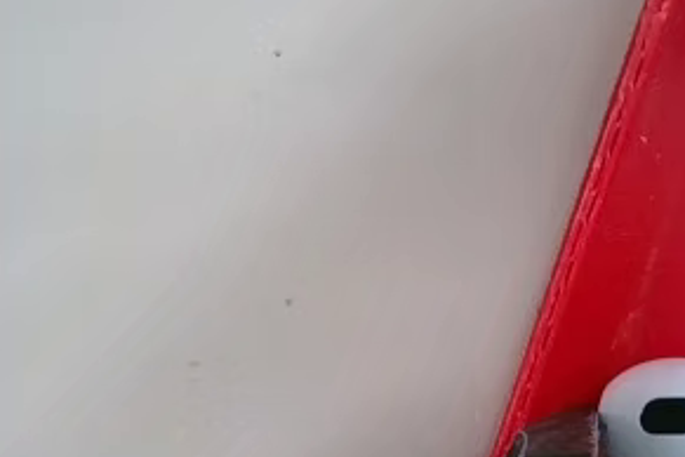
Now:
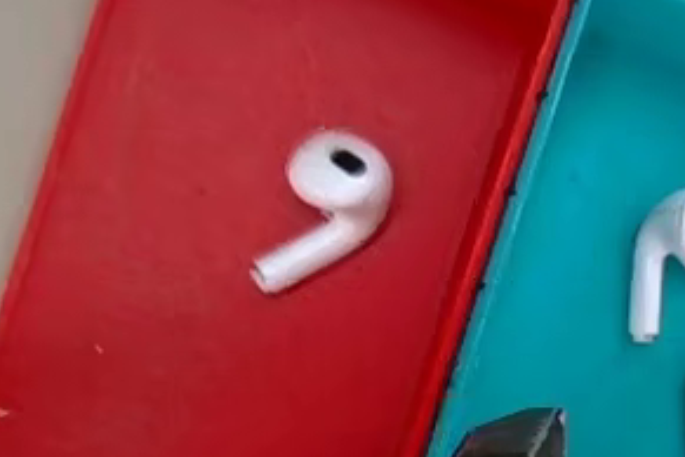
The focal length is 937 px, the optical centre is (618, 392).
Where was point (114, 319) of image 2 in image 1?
out of view
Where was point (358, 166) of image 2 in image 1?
out of view
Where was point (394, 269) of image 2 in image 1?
out of view
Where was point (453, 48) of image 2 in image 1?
out of view
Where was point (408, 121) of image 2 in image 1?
out of view
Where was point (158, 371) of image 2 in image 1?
out of view
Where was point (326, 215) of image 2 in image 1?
out of view
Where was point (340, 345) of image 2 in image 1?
out of view
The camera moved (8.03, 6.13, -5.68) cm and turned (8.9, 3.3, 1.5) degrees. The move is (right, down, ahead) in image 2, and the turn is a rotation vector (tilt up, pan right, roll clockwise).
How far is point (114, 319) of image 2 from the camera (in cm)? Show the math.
Same point in image 1: out of view, so can't triangulate
Depth by eye ≈ 16.2 cm
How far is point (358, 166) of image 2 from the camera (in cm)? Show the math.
Same point in image 1: out of view, so can't triangulate
Depth by eye ≈ 16.2 cm
